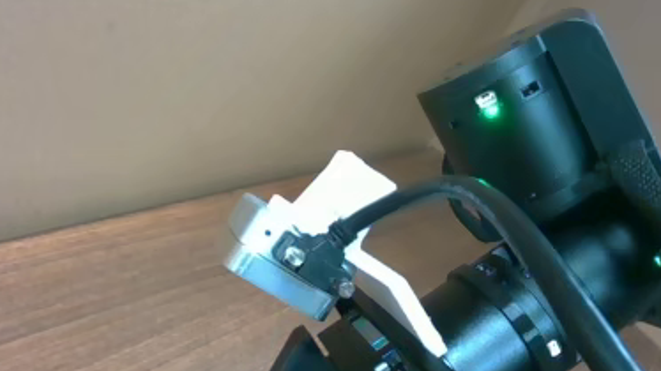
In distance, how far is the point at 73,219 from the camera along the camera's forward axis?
0.553 metres

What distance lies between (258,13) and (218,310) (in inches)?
10.98

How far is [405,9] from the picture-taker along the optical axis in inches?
28.00

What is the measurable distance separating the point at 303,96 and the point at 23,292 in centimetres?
35.9

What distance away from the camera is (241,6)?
523mm

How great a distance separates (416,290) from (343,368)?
515 mm

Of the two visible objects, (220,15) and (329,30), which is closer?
(220,15)

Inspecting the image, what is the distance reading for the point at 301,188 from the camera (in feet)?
2.503

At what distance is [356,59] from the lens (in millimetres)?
705

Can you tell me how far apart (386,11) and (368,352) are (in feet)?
1.833

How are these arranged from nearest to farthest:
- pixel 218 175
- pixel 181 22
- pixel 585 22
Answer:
pixel 585 22
pixel 181 22
pixel 218 175

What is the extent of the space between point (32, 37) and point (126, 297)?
0.732 feet

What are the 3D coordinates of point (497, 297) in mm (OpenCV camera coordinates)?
(62, 41, 206)

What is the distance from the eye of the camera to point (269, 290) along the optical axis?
0.594 ft

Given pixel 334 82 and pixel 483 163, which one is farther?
pixel 334 82

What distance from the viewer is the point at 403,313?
190 mm

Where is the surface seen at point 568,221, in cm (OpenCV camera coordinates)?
(9.0, 1.4, 21.3)

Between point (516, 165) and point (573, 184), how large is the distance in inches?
0.88

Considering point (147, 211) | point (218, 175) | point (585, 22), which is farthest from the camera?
point (218, 175)

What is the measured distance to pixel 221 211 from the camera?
2.138ft

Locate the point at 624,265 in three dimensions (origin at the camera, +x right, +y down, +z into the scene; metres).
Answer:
(0.110, 0.030, 0.208)

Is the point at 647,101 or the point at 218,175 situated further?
the point at 647,101

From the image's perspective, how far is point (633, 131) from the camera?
193mm
